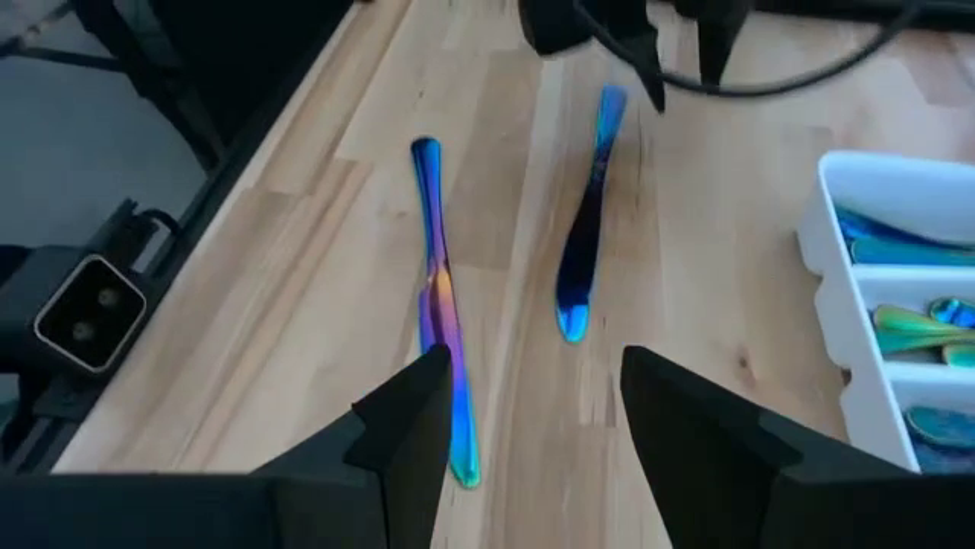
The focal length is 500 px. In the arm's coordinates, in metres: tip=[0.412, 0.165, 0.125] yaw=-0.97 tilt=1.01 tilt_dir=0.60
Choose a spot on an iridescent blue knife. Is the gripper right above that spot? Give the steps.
Iridescent blue knife: at (576, 267)
Spot straight below the gripper: (513, 505)
Error right in the image: about 0.039 m
Error up in the image: about 0.128 m
Image right, in the arm's axes = (cos(yaw), sin(yaw)) = (cos(-0.97), sin(-0.97)) = (0.565, -0.825)
Image up, in the arm's axes = (-sin(yaw), cos(yaw)) = (0.825, 0.565)
Move = error right * image right + error up * image up = 0.039 * (0.565, -0.825) + 0.128 * (0.825, 0.565) = (0.128, 0.040) m
Goal = tip + move = (0.412, 0.165) + (0.128, 0.040) = (0.540, 0.205) m
Distance to move = sqrt(0.128^2 + 0.040^2) = 0.134 m
Lined up (within 0.02 m)? 0.134 >= 0.02, so no
